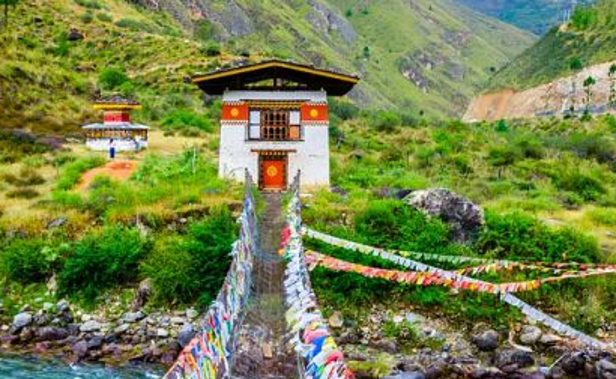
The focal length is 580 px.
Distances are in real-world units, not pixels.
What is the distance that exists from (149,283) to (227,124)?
782 cm

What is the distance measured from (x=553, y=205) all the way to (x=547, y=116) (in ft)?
196

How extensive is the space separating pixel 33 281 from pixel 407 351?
9924 millimetres

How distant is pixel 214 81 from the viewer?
67.8 ft

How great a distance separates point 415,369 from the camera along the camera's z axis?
12279mm

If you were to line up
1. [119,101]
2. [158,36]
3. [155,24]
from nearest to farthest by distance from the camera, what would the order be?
[119,101] < [158,36] < [155,24]

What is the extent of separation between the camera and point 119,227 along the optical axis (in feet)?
52.9

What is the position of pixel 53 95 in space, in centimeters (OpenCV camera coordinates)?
(-1547, -571, 3362)

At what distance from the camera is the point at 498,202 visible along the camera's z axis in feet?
68.3

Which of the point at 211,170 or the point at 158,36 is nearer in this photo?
the point at 211,170

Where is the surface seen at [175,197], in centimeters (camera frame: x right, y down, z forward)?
(-422, 26, 1786)

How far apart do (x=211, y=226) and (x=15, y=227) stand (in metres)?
6.14

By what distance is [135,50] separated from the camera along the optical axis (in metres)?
48.0

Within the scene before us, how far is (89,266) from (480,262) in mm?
10090

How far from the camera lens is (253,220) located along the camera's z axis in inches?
601

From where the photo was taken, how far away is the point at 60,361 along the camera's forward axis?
12121 mm

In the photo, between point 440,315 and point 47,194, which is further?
point 47,194

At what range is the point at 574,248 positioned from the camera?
16.2 m

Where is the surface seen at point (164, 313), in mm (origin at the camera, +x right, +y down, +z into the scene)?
(-3598, 3097, 14044)

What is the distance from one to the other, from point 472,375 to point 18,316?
10.6 m

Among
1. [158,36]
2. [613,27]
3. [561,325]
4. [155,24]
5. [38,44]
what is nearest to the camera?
[561,325]

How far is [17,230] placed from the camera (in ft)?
53.4
